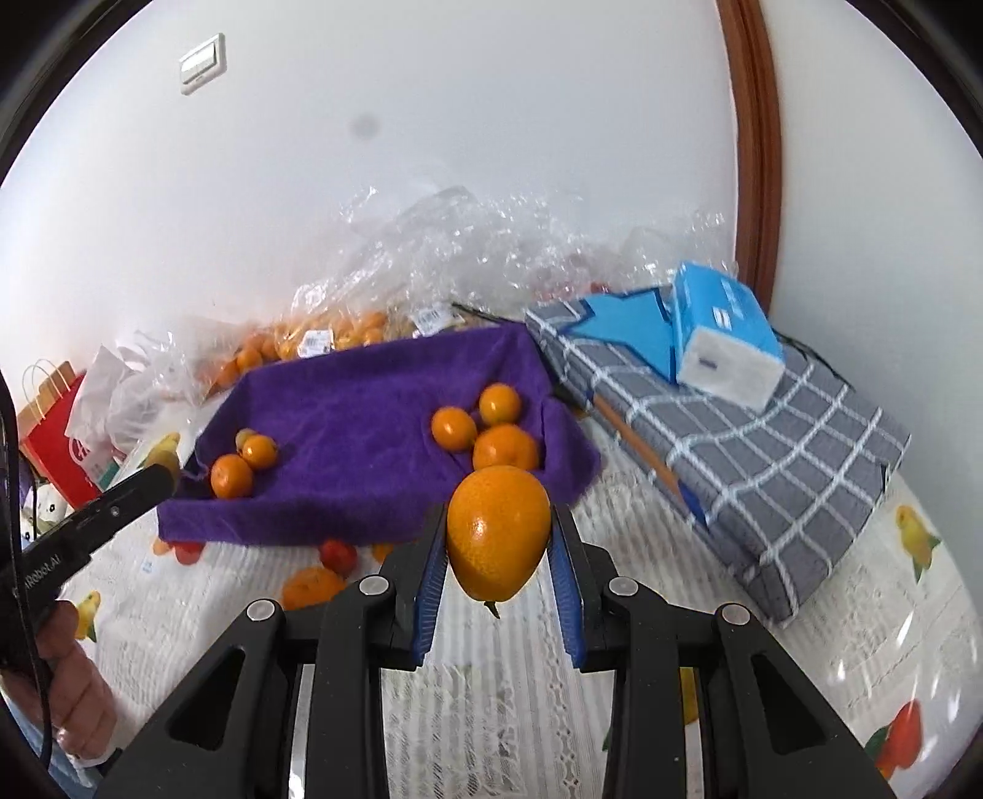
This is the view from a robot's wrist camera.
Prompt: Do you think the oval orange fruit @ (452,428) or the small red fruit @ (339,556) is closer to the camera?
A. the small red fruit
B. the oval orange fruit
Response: A.

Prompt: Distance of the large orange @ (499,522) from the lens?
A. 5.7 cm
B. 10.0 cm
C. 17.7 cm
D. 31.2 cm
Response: B.

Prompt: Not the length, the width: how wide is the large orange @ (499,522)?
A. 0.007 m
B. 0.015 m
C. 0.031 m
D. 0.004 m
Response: C.

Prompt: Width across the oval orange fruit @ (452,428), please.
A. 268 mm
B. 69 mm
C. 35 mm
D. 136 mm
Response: C.

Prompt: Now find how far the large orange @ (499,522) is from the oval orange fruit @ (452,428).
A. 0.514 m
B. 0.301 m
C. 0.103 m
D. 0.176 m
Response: D.

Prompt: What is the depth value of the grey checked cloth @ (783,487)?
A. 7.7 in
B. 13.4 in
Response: A.

